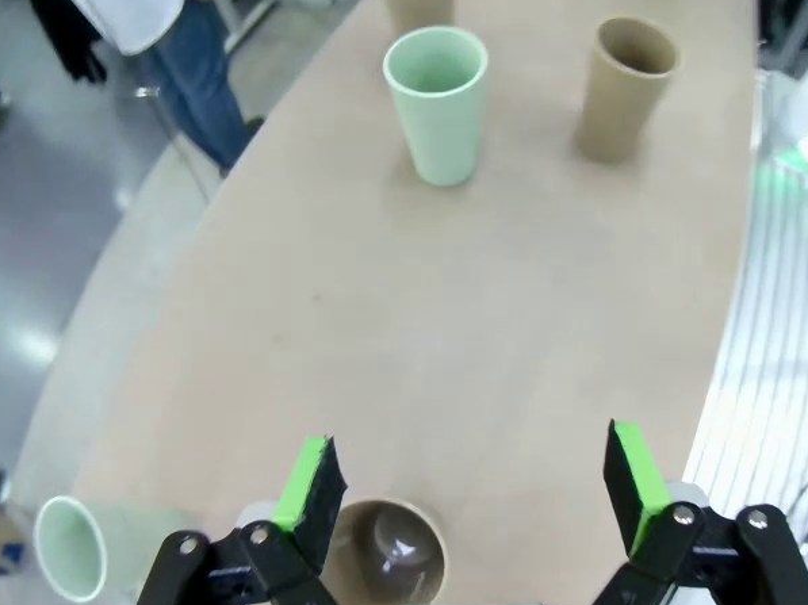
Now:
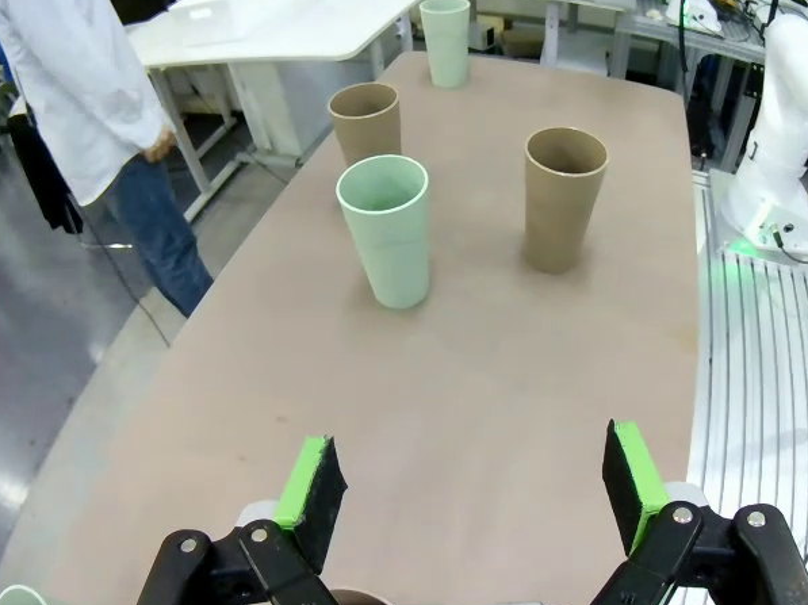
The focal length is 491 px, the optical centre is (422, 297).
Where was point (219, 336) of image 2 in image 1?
[256, 206]
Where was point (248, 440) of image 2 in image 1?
[285, 316]
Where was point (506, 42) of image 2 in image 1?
out of view
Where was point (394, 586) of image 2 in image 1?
[422, 470]
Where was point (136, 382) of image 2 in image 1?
[165, 228]
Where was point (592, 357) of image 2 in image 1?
[633, 259]
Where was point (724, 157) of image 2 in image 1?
[784, 50]
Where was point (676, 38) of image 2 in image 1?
out of view
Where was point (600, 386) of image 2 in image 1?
[638, 290]
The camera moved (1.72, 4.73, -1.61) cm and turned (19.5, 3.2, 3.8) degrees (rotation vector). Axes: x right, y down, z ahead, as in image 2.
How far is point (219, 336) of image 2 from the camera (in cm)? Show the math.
Match in image 1: (256, 206)
Lens distortion: too large to triangulate
Depth by eye ≈ 56.0 cm
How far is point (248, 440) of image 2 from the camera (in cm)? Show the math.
Match in image 1: (285, 316)
Lens distortion: too large to triangulate
Depth by eye ≈ 47.4 cm
